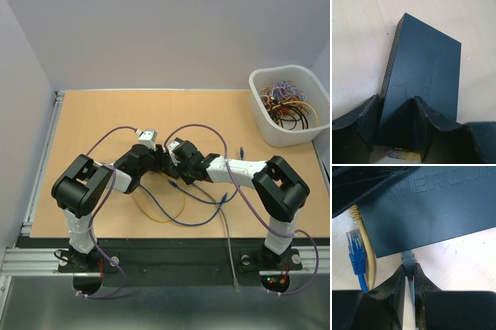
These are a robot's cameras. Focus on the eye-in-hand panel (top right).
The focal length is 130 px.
Query: The black network switch at column 422, row 75 left of the gripper? Reply YES or NO.
Result: NO
Query: How far away does the black network switch at column 422, row 75 sit from the point where this was shot, in cm?
Result: about 15.9 cm
